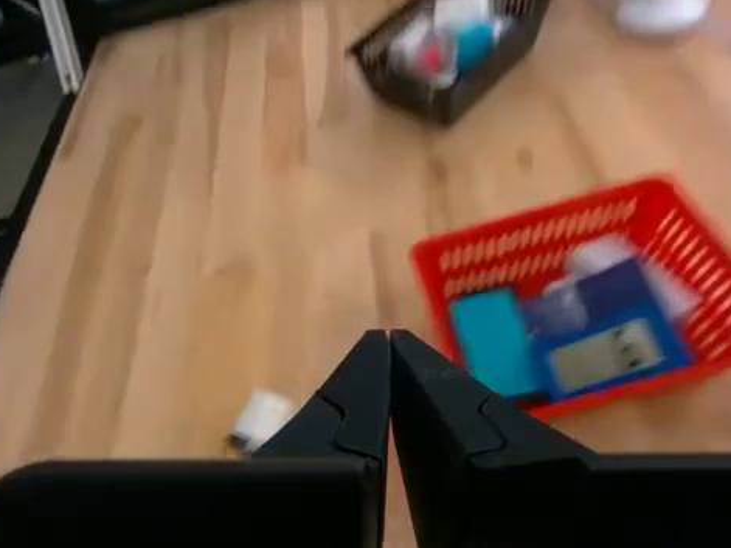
For this image, is the camera closer to the point at (x=485, y=156) or not, when compared with the point at (x=557, y=357)? Yes or no?
no
Say whether the point at (x=620, y=385) is located less than 10 cm from the camera that shot this. Yes or no?
no
How far is the point at (x=39, y=289) from where the picture was taken?
40.9 cm
How far from the camera would you say the point at (x=145, y=232) is?
42.5 cm
What depth does the camera see the point at (x=101, y=278) at?
40.3 cm
